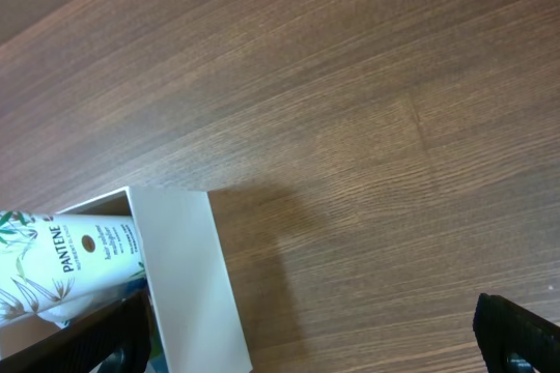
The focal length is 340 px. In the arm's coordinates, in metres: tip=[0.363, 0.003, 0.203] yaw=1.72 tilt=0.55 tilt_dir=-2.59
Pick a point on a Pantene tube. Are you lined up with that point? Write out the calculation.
Pantene tube: at (66, 255)
Spot straight below the gripper: (379, 242)
Gap right in the picture ≈ -0.179 m
Gap up in the picture ≈ -0.001 m
Picture right, in the arm's axes = (cos(yaw), sin(yaw)) = (cos(1.72), sin(1.72)) = (-0.149, 0.989)
Picture up, in the arm's axes = (-sin(yaw), cos(yaw)) = (-0.989, -0.149)
Move = gap right × picture right + gap up × picture up = -0.179 × (-0.149, 0.989) + (-0.001) × (-0.989, -0.149) = (0.028, -0.177) m
Target = tip + move = (0.363, 0.003) + (0.028, -0.177) = (0.391, -0.174) m
Length of the move = √(0.028² + (-0.177)²) = 0.179 m
Lined up (within 0.02 m)? 0.179 ≥ 0.02, so no
